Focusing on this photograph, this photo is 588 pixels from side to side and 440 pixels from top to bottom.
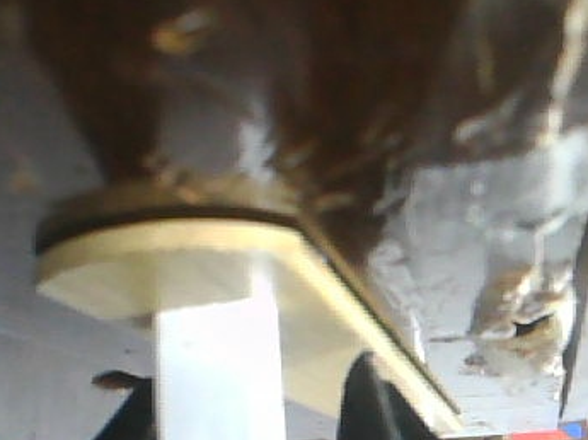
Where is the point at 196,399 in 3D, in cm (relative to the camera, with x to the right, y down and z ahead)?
(-1.1, 2.0, 9.2)

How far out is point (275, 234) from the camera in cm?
8.4

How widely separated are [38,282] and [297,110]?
0.119 feet

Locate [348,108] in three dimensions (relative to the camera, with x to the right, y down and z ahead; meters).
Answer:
(0.004, -0.009, 0.067)

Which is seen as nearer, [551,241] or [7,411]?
[551,241]

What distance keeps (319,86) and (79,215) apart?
0.032 metres

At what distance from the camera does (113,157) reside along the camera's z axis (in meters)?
0.072

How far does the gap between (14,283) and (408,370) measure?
87 millimetres

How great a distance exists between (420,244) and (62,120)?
49 millimetres

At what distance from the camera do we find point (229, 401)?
9.2 centimetres

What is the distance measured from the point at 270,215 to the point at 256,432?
2.5 cm

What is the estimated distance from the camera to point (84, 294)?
0.294ft

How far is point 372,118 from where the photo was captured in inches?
2.71

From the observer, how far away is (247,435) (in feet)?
0.302

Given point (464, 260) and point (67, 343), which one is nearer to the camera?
point (464, 260)

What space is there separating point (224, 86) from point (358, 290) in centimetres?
5.5

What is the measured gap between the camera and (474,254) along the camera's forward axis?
105mm

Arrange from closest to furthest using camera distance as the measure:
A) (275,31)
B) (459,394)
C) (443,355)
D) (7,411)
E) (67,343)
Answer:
(275,31) < (67,343) < (443,355) < (7,411) < (459,394)

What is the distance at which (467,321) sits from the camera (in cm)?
13.9

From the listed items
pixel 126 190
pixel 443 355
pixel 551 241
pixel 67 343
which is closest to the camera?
pixel 126 190

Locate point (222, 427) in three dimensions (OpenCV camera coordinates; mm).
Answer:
(-8, 23, 92)

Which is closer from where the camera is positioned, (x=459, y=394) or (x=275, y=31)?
(x=275, y=31)

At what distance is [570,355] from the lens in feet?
0.589
